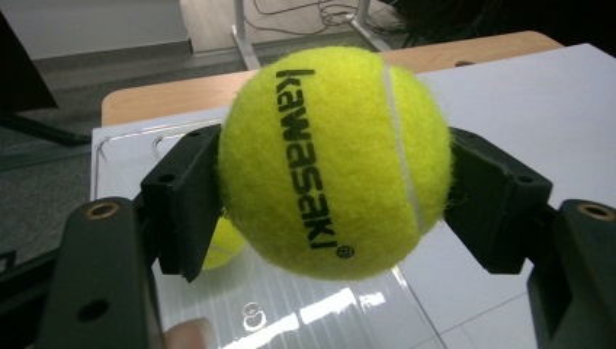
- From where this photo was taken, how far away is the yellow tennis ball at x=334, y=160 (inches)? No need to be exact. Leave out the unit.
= 3
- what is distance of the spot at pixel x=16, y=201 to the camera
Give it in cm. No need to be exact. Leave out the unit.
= 102
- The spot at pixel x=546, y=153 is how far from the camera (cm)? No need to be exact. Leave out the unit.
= 37
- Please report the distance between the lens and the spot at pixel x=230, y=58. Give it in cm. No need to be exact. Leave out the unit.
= 170
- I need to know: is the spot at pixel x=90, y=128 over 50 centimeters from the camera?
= yes
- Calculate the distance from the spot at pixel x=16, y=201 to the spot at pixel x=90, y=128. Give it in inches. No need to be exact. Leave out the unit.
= 15
